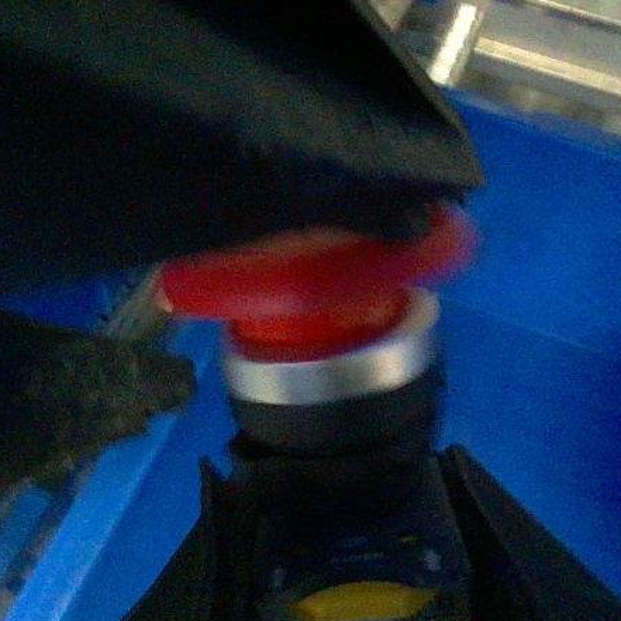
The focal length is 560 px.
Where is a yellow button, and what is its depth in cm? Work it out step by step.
Location: (358, 601)
Edge pixels: (293, 608), (436, 595)
Span in the image = √((436 − 293)² + (608 − 595)²) = 144 px
Actual span ≈ 1.8 cm
Depth = focal length × actual span ÷ span in the image = 560 × 1.8 ÷ 144 = 7.0 cm
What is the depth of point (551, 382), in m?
0.416
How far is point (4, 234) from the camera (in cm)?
4.1
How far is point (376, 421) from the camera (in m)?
0.074
